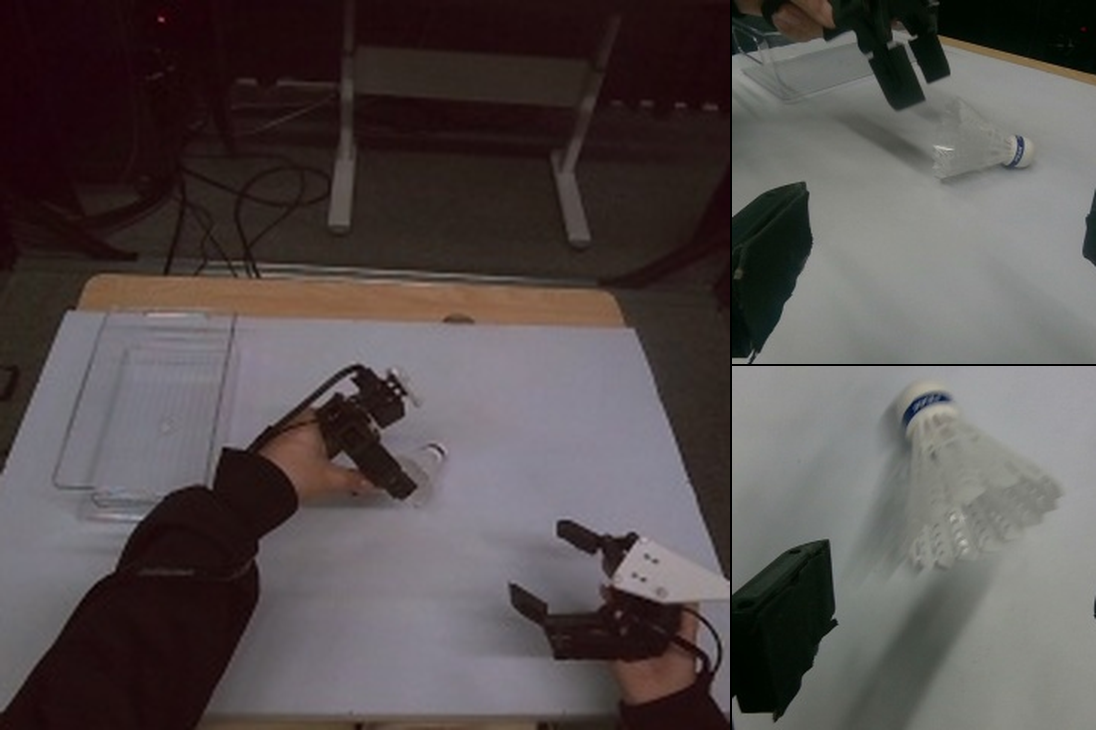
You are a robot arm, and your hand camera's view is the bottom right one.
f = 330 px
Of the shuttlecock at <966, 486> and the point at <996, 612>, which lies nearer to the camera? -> The shuttlecock at <966, 486>.
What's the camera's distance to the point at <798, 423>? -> 15.9 cm.
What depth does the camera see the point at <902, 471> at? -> 16.0 cm.
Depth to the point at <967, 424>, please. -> 16.4 cm.
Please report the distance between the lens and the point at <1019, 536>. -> 15.9 cm.
